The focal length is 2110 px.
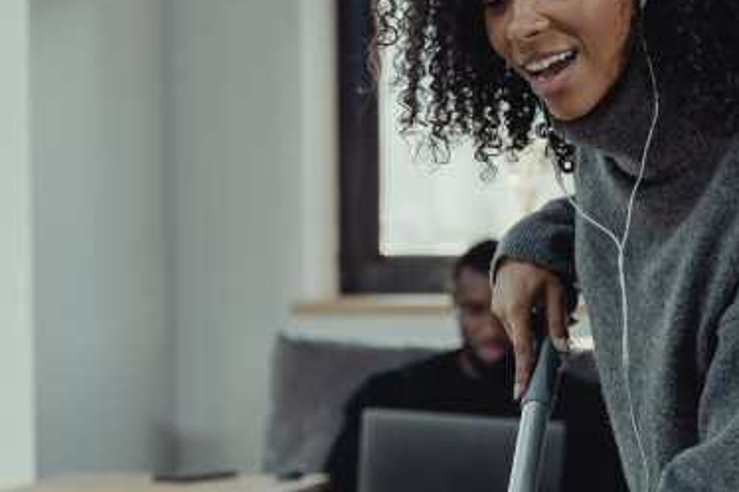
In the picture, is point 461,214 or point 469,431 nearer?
point 469,431

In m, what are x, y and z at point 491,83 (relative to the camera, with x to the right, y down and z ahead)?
(0.09, -0.12, 1.58)

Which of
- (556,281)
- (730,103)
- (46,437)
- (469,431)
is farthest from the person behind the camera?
(46,437)

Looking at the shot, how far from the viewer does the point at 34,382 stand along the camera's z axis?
3.92 meters

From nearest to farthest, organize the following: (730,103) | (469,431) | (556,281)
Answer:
(730,103), (556,281), (469,431)

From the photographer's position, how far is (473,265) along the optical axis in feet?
11.5

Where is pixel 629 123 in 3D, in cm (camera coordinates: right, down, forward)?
(18, -9, 146)

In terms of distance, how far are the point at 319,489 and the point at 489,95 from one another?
78.4 inches

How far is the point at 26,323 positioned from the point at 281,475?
619 millimetres

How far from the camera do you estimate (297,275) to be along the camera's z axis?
4.43 m

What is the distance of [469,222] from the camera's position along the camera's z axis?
4.58 metres

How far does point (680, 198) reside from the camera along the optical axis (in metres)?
1.48

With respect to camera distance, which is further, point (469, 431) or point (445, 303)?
point (445, 303)

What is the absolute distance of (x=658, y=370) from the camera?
1.50m

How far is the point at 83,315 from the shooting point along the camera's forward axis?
412cm

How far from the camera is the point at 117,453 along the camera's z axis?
13.9 ft

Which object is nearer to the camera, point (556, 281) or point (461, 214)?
point (556, 281)

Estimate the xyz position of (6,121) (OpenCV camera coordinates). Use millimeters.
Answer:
(-659, -225, 3950)

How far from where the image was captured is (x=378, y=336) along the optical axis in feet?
14.4

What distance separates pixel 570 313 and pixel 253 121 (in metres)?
2.74

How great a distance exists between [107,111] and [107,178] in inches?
5.2

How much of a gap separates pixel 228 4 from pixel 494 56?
9.65 ft

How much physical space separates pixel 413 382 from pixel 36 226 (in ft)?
2.65
